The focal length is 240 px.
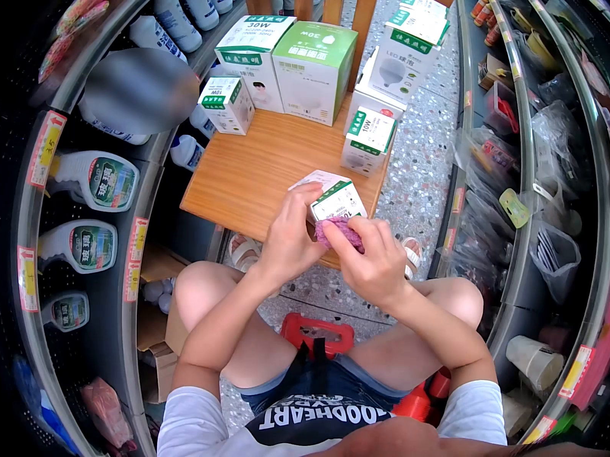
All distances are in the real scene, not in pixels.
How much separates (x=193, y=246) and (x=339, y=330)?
0.569 meters

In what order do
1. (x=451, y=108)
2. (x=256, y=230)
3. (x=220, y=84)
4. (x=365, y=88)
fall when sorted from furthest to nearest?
1. (x=451, y=108)
2. (x=256, y=230)
3. (x=220, y=84)
4. (x=365, y=88)

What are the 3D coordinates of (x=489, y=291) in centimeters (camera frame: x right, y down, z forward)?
(64.3, 22.4, 61.4)

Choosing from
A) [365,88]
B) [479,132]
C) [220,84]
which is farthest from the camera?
[479,132]

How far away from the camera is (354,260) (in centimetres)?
24.9

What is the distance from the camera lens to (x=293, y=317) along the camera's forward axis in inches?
32.10

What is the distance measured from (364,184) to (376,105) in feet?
0.520

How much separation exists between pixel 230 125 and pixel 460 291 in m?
0.521

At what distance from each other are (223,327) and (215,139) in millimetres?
356

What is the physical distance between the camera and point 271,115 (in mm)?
433

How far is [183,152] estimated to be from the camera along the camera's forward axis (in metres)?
0.542

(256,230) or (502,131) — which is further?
(502,131)

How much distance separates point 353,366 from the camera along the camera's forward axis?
465mm

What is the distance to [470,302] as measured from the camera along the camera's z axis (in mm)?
331

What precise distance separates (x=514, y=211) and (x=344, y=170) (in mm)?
448

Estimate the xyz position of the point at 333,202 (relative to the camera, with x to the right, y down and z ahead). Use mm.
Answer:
(35, -32, 290)

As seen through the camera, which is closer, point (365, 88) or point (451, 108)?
point (365, 88)

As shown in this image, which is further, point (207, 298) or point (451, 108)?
point (451, 108)

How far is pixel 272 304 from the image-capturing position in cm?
82.7

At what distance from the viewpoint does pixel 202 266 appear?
0.395 m

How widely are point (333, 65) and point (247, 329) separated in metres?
0.476

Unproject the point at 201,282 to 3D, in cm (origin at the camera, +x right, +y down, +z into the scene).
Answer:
(-16.8, 8.6, 34.4)

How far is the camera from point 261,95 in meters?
0.376
